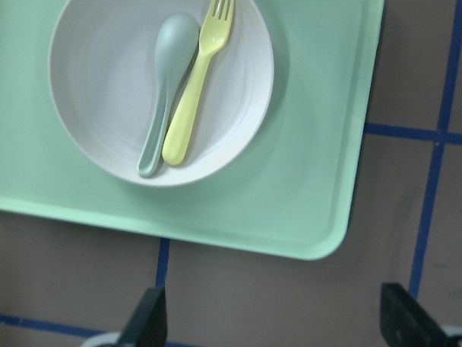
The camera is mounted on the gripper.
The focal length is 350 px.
1. If I want the jaws centered on the fork vertically in the wrist view, how far up or down do I go? In centimeters, please. Tell me briefly.
Estimate: 16.7 cm up.
2. What would it take, sideways and vertically, for the arm to point at the plate @ (102, 81)? In centimeters, please. Tell me briefly.
That's 14.6 cm left and 11.9 cm up.
3. Relative to the TCP, is the fork off to the right? Reply YES or NO.
NO
4. Forward gap along the gripper's pointing direction between gripper tips and the fork? In centimeters, please. Tell me briefly.
17.1 cm in the pointing direction.
5. From the tips of the fingers, how far forward along the approach axis is the plate @ (102, 81)? In centimeters, please. Tell me briefly.
17.9 cm.
